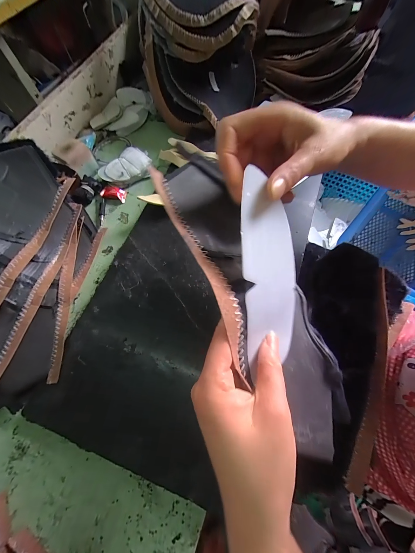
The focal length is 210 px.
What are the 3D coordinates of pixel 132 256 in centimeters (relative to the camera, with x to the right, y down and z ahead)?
(-12.7, -3.4, 35.5)

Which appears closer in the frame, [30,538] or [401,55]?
[30,538]

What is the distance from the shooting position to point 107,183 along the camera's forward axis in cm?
42.8

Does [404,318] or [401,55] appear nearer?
[404,318]

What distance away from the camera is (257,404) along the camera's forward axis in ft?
0.452

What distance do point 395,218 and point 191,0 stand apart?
72.8 centimetres

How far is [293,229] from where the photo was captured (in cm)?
37.4

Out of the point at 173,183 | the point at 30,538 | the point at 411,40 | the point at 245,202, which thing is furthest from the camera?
the point at 411,40

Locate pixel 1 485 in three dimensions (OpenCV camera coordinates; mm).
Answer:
(-259, 262, 263)

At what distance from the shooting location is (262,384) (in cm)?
14.8

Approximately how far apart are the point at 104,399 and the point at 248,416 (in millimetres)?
225

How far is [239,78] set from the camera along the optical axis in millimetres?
487

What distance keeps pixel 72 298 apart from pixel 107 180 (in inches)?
9.60

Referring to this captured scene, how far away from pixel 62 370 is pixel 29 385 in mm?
39

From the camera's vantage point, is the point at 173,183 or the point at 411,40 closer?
the point at 173,183

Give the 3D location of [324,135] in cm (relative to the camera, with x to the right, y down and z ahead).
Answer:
(9.4, -11.4, 17.0)

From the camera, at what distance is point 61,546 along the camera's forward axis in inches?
9.59

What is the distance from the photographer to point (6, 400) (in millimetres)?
270

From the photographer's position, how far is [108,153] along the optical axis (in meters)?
0.481

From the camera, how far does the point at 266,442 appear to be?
0.123m

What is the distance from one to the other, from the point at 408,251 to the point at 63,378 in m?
0.868

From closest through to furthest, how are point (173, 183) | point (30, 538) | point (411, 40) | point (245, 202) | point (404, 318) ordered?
point (245, 202), point (173, 183), point (30, 538), point (404, 318), point (411, 40)

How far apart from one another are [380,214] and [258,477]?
0.761 metres
